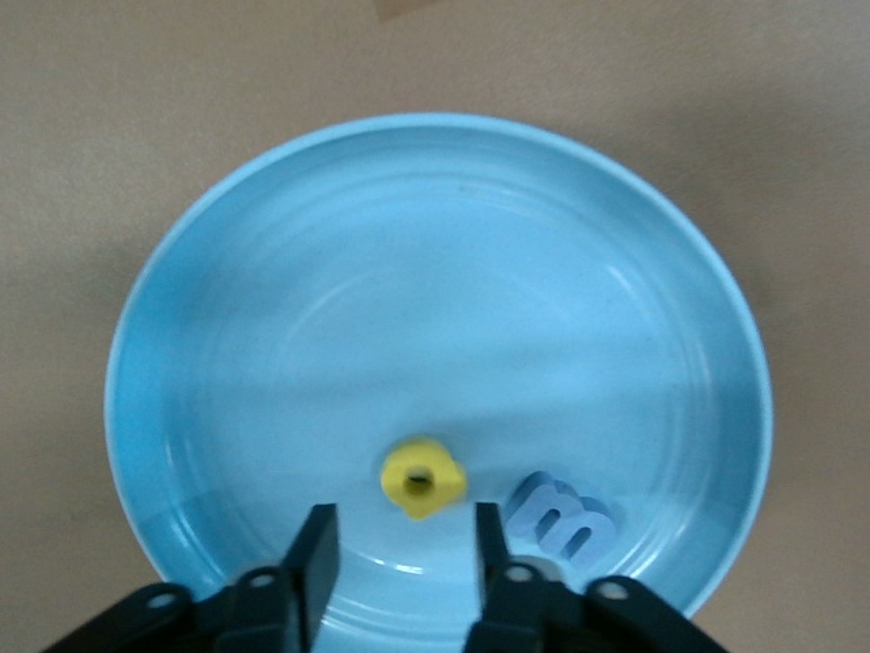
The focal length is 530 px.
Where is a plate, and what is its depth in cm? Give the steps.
Pixel: (246, 313)
Endpoints: (106, 383), (770, 383)
Apparent size = 770 − 106 = 664 px
True size ≈ 18.7 cm
Depth = focal length × true size ÷ apparent size = 530 × 18.7 ÷ 664 = 14.9 cm
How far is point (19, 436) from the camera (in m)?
0.185
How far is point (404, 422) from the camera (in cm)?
17.2
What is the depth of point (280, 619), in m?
0.096
